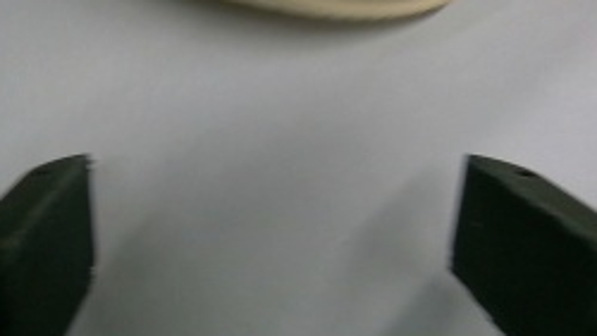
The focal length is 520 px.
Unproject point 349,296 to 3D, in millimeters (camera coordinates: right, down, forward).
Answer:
(11, 28, 115)

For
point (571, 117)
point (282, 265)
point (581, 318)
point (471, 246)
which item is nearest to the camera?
point (581, 318)

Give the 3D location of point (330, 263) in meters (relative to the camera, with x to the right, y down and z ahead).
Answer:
(0.007, 0.021, 0.118)

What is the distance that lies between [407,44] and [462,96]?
21 mm

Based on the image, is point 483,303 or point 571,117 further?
point 571,117

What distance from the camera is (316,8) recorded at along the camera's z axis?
0.429ft

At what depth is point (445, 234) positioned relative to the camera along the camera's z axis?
124 millimetres

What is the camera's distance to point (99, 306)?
0.107m

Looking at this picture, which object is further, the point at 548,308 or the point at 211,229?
the point at 211,229

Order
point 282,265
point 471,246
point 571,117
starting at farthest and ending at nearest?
point 571,117 > point 282,265 > point 471,246

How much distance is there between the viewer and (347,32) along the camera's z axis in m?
0.146

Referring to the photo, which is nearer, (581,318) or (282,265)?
(581,318)

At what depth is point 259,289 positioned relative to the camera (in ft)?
0.371

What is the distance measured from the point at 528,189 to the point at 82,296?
0.077 meters

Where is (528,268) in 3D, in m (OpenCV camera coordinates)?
(0.033, 0.015, 0.081)

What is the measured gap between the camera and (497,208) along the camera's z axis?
3.41 inches

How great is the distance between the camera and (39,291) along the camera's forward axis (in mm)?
68

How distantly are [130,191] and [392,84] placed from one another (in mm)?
73

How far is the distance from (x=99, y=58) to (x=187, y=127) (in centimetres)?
3.2

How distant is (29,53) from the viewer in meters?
0.130

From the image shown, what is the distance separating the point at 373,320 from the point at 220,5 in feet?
0.303

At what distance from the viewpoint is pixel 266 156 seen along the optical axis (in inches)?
4.99

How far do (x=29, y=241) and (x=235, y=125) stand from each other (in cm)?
7.0
